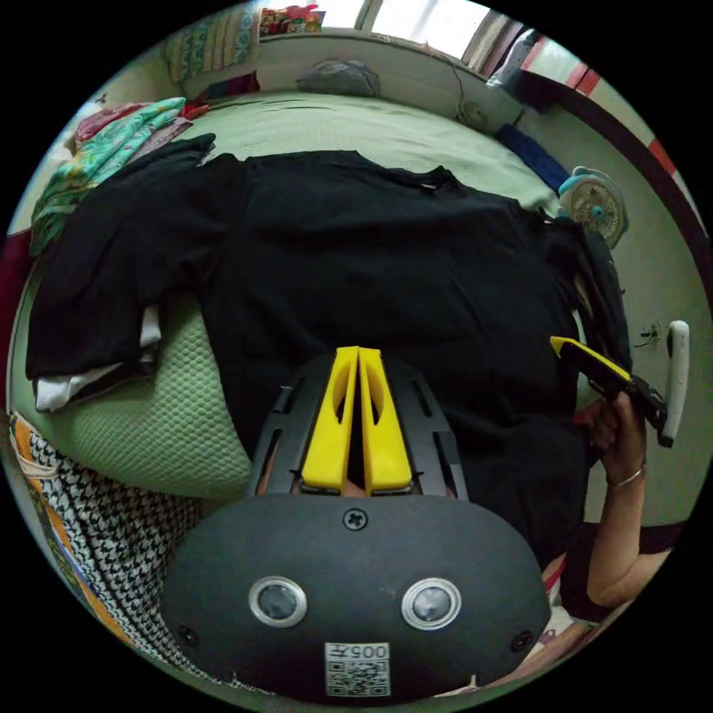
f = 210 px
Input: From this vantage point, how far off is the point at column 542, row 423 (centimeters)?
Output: 20.9 centimeters or so.
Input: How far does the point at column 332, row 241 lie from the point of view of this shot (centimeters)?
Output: The depth is 19.8 centimeters.
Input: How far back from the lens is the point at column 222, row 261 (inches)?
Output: 6.6 inches.
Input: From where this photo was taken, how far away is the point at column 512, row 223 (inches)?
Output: About 10.7 inches.
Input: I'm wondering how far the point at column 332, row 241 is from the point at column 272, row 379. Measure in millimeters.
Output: ~153 millimeters
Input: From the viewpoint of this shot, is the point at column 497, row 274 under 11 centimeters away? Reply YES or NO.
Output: NO
